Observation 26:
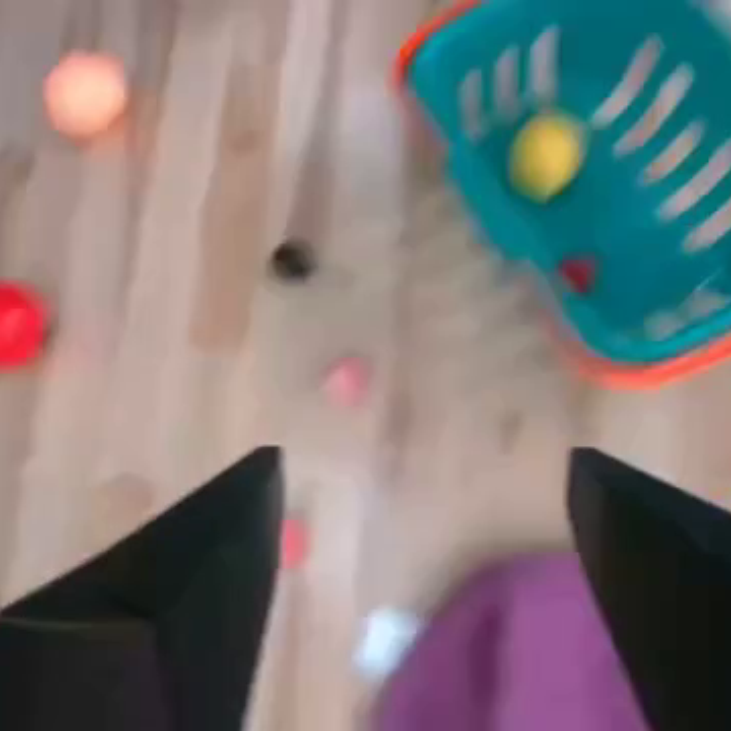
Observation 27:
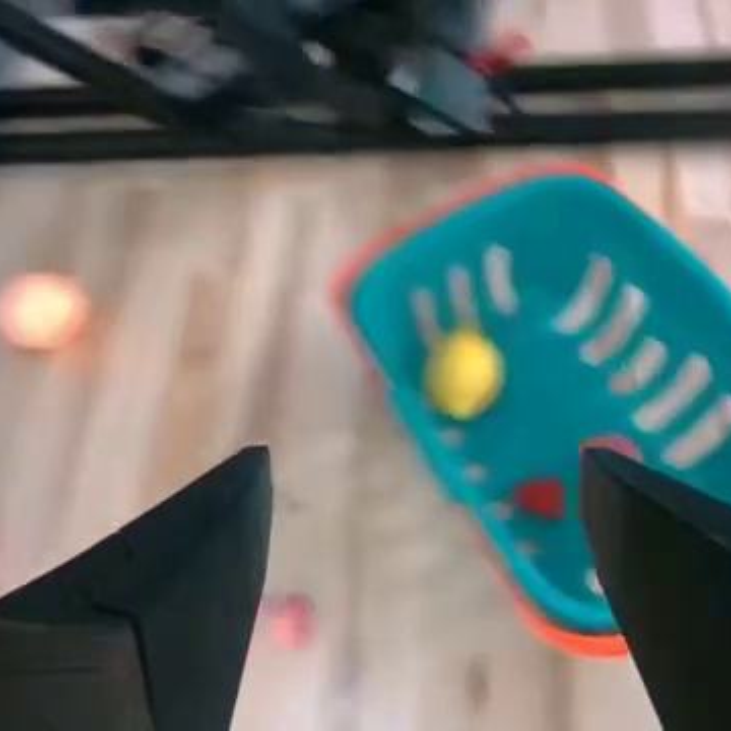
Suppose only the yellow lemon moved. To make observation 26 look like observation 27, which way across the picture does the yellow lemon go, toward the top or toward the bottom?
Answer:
Toward the bottom.
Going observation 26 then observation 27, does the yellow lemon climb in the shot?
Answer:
No.
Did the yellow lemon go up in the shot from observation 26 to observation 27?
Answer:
No.
